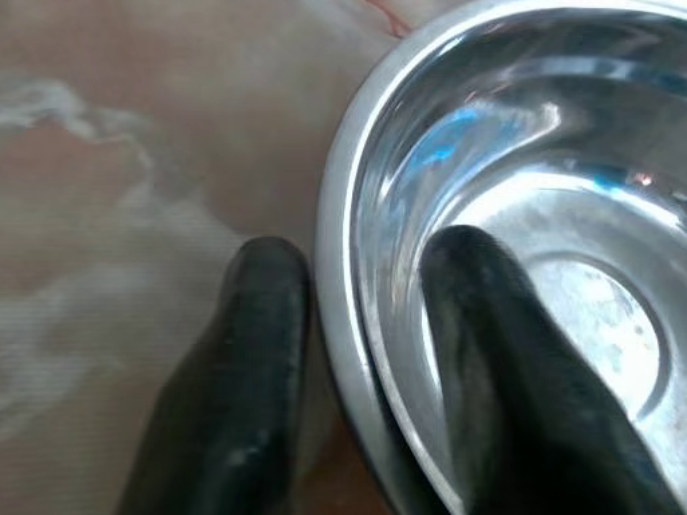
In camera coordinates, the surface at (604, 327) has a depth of 14.8 cm.
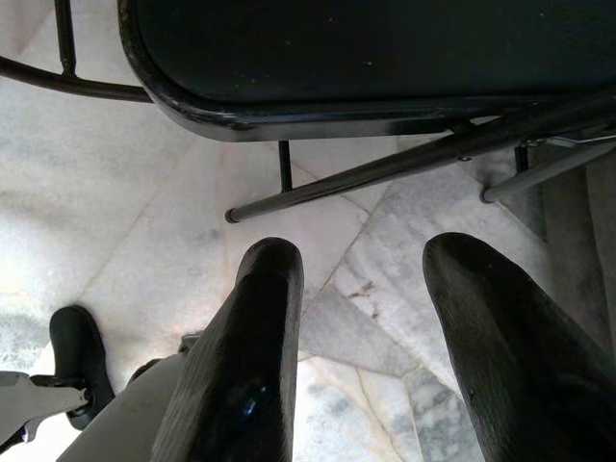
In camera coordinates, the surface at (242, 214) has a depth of 60.7 cm.
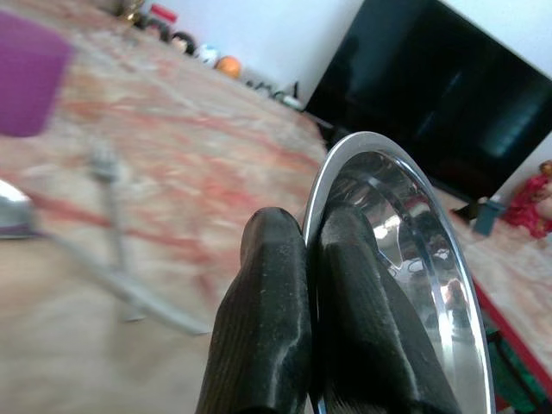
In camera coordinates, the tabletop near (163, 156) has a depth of 40.2 cm.
